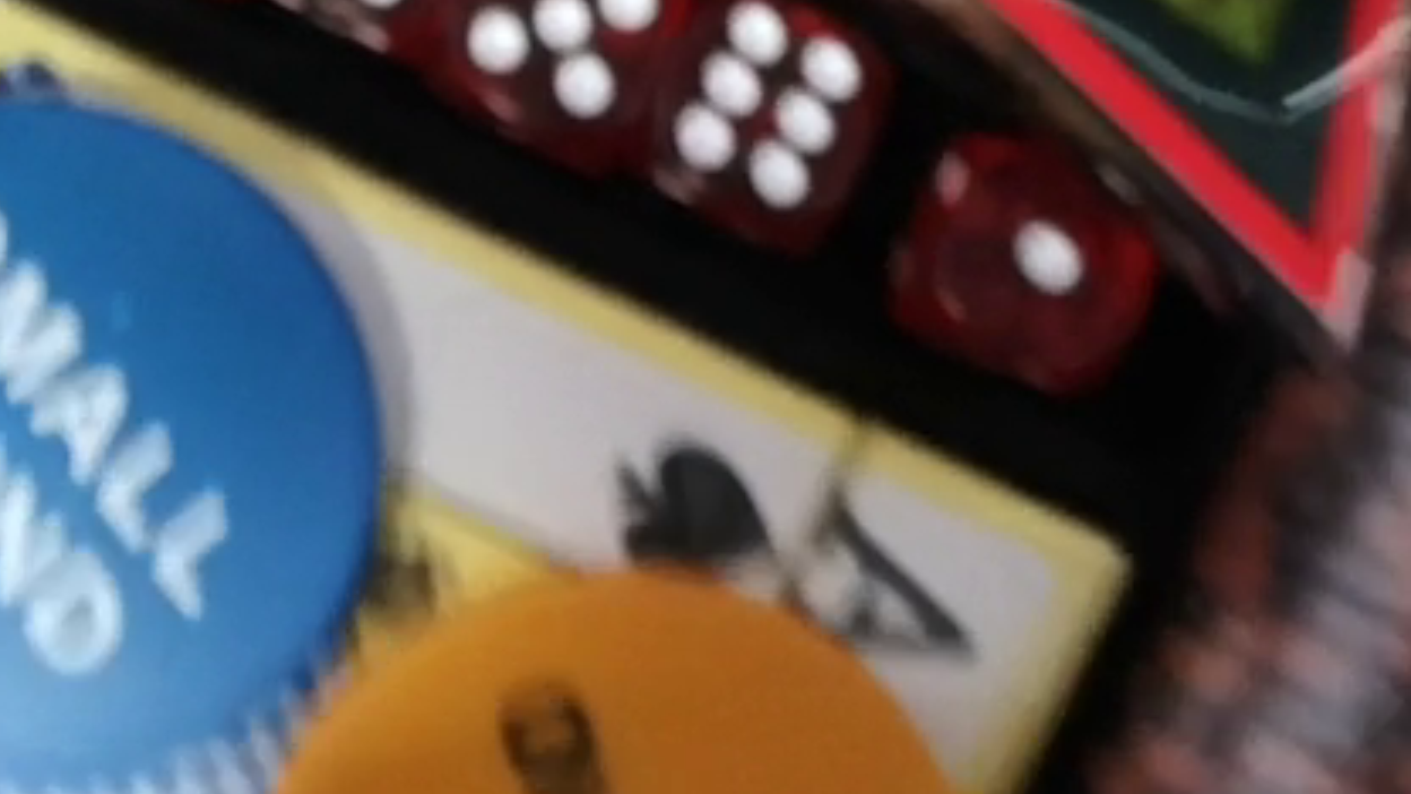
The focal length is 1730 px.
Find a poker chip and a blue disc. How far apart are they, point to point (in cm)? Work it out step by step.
Poker chip: at (612, 765), depth ≈ 11.1 cm
Blue disc: at (39, 425), depth ≈ 11.0 cm
Gap across the image ≈ 4.4 cm
Depth gap = 11.1 − 11.0 = 0.1 cm
Total distance = √(gap across the image² + depth gap²) = √(4.4² + 0.1²) = 4.4 cm
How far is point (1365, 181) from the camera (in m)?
0.112
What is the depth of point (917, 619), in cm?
11.7
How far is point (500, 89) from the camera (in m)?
0.122
